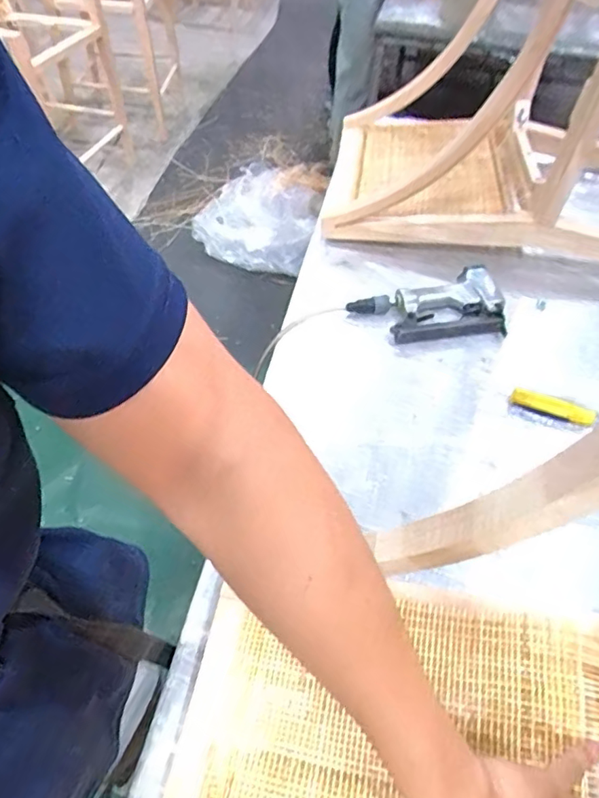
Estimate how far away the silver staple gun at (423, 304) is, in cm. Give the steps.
Endpoints: (348, 312), (503, 298)
True size: about 25.0 cm
Apparent size = sqrt((503 - 348)^2 + (312 - 298)^2) = 156 px
Focal length: about 540 px
Depth = focal length * true size / apparent size = 540 * 25.0 / 156 = 86.5 cm
